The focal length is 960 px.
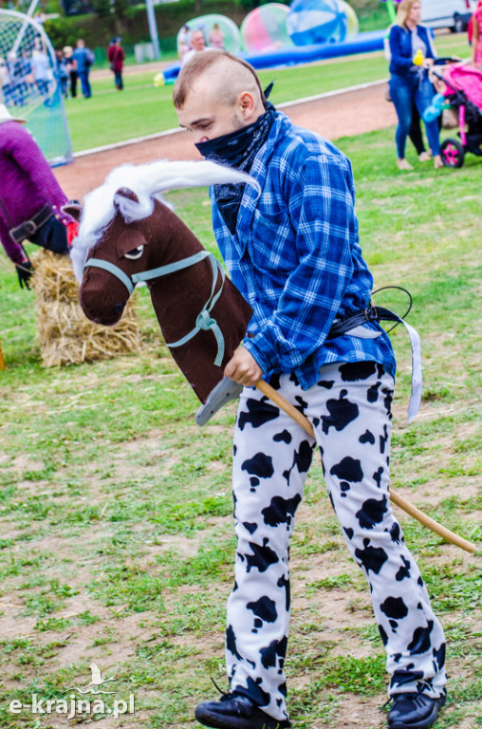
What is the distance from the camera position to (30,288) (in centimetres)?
761

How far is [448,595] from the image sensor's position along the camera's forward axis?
11.1 feet

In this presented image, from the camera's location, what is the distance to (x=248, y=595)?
274 cm

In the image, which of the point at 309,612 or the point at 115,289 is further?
the point at 309,612

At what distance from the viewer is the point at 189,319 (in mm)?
2867

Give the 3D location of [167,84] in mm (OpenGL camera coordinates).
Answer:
(-2868, 10900, -37281)

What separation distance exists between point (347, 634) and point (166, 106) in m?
25.1

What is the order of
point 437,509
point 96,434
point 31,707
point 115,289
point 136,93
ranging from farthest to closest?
point 136,93 > point 96,434 > point 437,509 > point 31,707 > point 115,289

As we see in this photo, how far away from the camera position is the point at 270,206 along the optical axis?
103 inches

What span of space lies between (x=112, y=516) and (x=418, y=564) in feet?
5.19

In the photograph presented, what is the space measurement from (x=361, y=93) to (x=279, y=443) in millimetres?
19899

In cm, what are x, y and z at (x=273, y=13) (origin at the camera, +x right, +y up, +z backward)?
(136, 1459, -3978)

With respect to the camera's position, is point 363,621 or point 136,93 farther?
point 136,93

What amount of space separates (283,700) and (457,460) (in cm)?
198

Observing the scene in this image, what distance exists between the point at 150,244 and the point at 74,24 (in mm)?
71544

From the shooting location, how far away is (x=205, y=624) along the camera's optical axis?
3492 mm

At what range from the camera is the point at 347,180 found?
2.62m

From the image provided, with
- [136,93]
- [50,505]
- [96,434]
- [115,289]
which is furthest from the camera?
[136,93]

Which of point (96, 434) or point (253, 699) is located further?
point (96, 434)

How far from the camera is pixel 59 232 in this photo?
6.82 m

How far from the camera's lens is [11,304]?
9.41m

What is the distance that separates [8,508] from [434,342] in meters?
2.89

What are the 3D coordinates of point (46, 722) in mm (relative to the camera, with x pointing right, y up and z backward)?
(-625, -1154, -3078)
